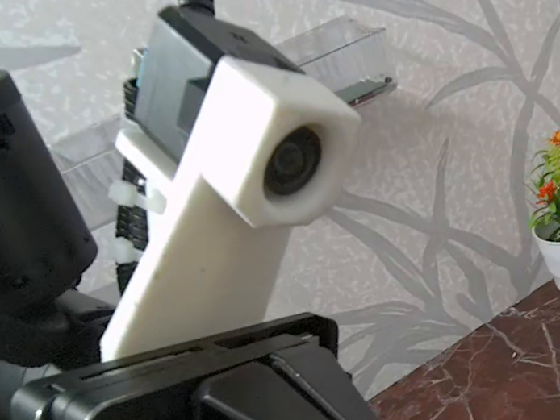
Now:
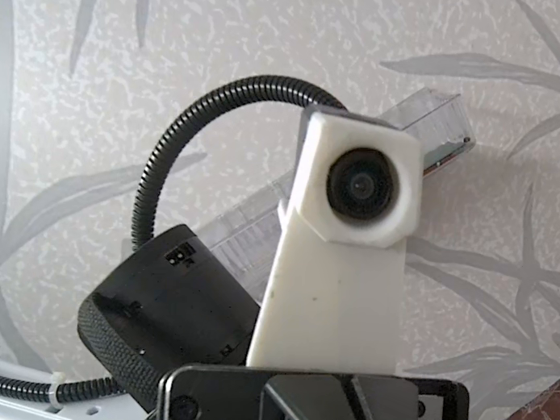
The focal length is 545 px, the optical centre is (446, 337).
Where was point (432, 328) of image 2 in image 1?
[335, 277]
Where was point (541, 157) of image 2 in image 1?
[459, 112]
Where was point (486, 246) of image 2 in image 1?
[398, 197]
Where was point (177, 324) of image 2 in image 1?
moved
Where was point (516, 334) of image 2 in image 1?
[420, 290]
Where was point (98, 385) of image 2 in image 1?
moved
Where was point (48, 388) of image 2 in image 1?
moved
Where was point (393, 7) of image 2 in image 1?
out of view
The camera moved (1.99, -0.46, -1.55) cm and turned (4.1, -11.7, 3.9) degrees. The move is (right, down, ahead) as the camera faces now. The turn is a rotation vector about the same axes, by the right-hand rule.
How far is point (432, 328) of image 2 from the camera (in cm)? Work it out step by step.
In image 1: (335, 277)
Lens distortion: small
Corrected for the turn = (335, 277) rotated by (-4.1, 11.7, -3.9) degrees = (446, 321)
Disparity in x = 446 - 432 = 14 px
Pixels from centre = 446 - 446 = 0 px
Depth = (focal length × move right - pixels from centre × move ahead) / disparity = (545 × 1.99 - 0 × (-1.55)) / 14 = (1084.55 - 0) / 14 = 1084.55 / 14 = 77.5 cm
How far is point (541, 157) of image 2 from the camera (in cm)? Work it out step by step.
In image 1: (459, 112)
Lens distortion: small, but non-square pixels can throw off triangulation
Depth by eye ≈ 75.2 cm
